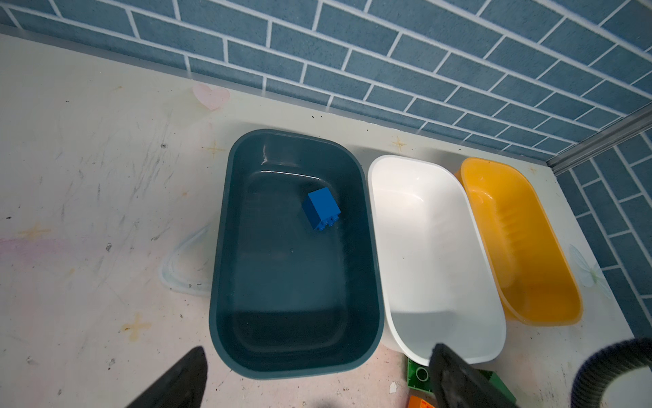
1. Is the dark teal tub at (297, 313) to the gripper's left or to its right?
Left
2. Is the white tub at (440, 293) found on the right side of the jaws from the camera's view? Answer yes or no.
Yes
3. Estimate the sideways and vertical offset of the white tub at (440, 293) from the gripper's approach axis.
Right by 18.3 centimetres, down by 15.1 centimetres
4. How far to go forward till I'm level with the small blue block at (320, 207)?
20.9 centimetres
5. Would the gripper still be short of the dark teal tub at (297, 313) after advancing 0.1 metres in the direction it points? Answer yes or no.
Yes
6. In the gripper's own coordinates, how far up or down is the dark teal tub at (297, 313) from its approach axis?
Down by 12.2 centimetres
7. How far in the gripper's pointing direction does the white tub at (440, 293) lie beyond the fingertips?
19.2 centimetres
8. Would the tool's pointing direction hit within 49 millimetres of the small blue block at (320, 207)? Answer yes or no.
Yes
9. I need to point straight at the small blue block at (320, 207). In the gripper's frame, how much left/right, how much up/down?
Right by 0.7 centimetres, down by 3.0 centimetres
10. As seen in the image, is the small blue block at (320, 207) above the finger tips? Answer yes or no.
Yes
